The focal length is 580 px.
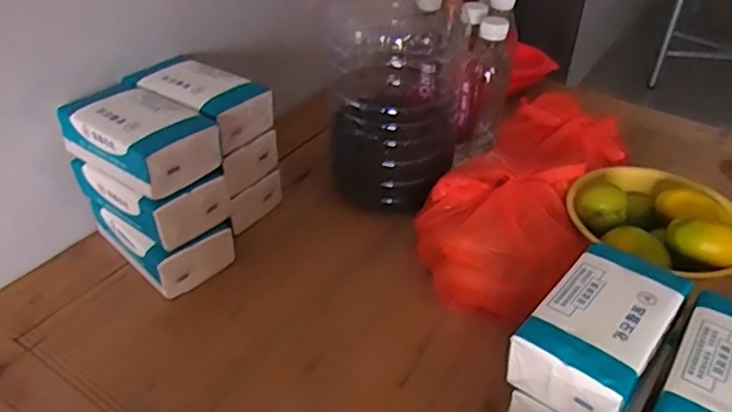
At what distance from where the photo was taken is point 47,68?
2.042ft

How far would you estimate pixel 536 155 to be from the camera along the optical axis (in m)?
0.77

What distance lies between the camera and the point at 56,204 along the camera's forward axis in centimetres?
77.3

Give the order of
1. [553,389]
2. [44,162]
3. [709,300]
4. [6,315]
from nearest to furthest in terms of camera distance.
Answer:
[553,389] → [709,300] → [6,315] → [44,162]

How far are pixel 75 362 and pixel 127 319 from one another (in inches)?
2.49

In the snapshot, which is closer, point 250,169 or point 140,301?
point 140,301

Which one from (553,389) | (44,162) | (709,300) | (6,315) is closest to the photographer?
(553,389)

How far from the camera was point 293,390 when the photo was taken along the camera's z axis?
1.766ft

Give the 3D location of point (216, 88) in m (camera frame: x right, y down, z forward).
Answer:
(-0.171, -0.135, 0.660)

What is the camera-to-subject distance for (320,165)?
839mm

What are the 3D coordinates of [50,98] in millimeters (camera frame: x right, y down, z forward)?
(-362, -123, 662)

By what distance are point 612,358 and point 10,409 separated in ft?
1.70

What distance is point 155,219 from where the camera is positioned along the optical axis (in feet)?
1.88

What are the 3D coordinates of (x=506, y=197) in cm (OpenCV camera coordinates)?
(14.6, -0.9, 60.1)

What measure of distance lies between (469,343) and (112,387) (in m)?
0.34

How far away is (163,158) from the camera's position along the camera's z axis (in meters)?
0.56

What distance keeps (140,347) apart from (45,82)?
0.31 meters

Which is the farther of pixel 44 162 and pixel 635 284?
pixel 44 162

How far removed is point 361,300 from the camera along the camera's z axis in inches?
24.30

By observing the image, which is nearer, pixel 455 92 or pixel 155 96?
pixel 155 96

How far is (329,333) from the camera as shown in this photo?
0.59 m

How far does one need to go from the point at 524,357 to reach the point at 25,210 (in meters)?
0.64

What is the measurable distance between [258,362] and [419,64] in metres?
0.45
